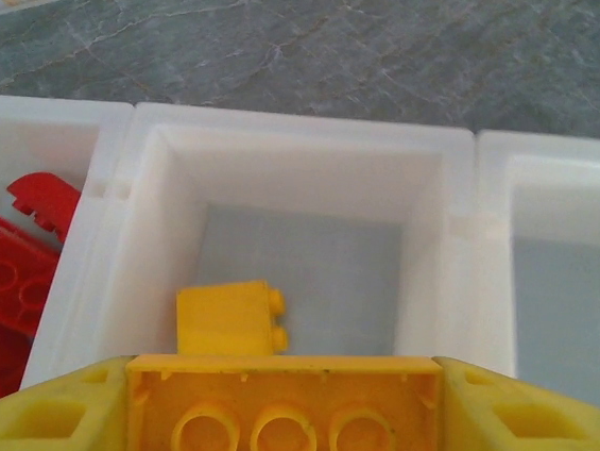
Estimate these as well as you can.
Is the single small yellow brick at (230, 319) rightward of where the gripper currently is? No
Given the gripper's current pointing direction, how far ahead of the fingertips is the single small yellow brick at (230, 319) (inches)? 2.7 inches
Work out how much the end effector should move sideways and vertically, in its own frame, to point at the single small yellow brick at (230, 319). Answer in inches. 1.0 inches left, then 1.5 inches down
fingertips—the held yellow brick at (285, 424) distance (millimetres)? 13 millimetres
